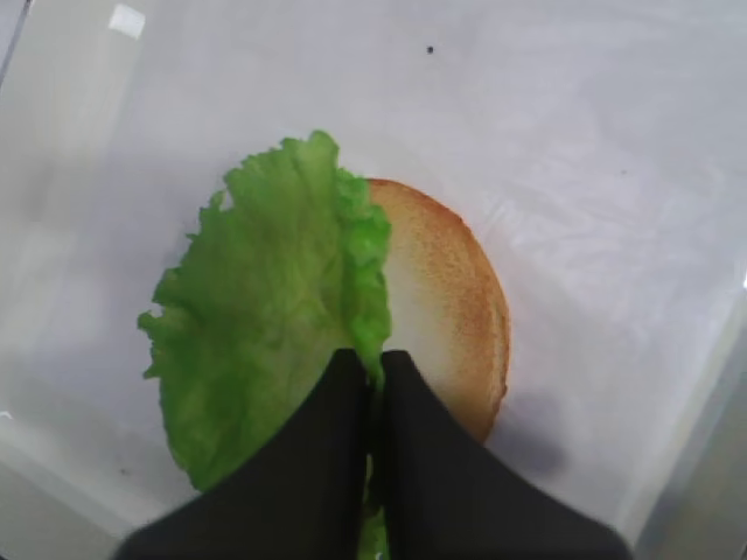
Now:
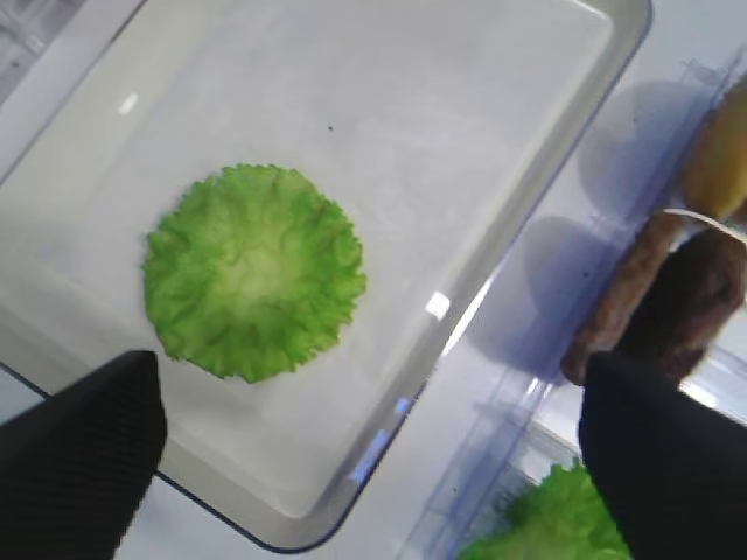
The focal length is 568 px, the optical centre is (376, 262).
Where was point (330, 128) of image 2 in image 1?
[432, 51]
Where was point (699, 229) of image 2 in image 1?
out of view
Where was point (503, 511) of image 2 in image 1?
out of view
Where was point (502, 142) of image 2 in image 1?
out of view
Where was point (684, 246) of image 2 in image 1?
out of view
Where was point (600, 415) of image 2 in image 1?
on the gripper
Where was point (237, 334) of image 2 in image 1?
hidden
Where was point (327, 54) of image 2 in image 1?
out of view
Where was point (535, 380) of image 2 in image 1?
out of view
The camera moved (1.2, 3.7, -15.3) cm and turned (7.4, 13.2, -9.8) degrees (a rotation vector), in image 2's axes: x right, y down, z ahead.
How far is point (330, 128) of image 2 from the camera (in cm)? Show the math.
Match in image 1: (432, 51)
Lens distortion: small
Without the rotation = (432, 51) rotated by (-7.4, -13.2, 9.8) degrees = (329, 132)
Parallax in y = 132 - 128 = 4 px, too small to triangulate
Depth ~ 33.5 cm
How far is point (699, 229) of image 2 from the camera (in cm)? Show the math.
Match in image 1: out of view, so can't triangulate
Depth ~ 25.3 cm
